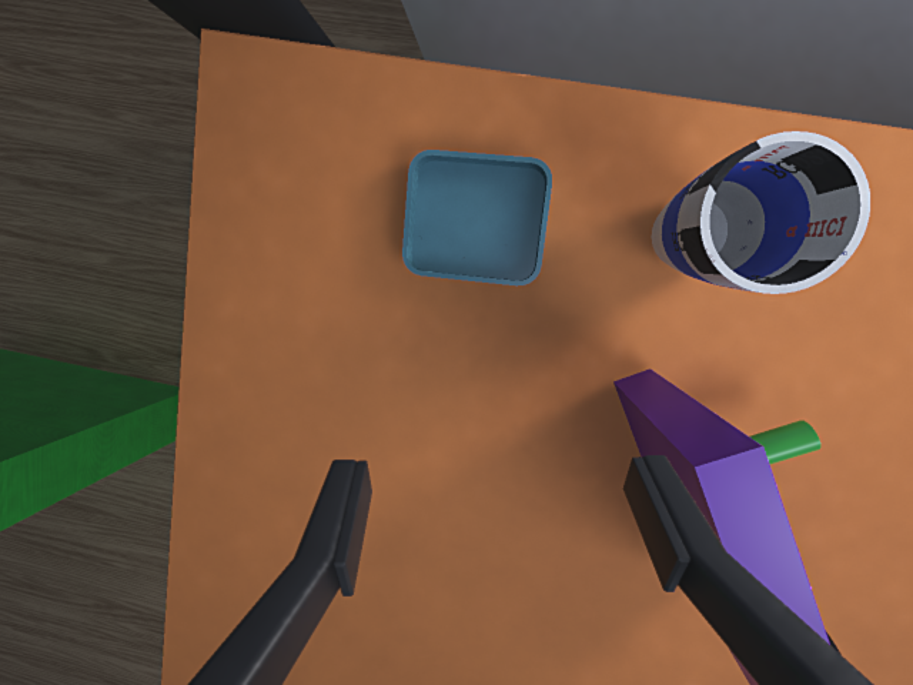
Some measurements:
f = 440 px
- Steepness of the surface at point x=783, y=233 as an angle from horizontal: 84°
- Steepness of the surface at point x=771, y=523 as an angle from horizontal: 0°
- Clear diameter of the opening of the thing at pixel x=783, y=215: 2.4 in
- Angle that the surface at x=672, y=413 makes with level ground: 90°
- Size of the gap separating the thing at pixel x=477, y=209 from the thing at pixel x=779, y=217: 2.7 in
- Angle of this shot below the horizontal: 79°
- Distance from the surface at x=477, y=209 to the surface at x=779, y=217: 7.0 in
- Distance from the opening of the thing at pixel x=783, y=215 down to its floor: 3.8 in
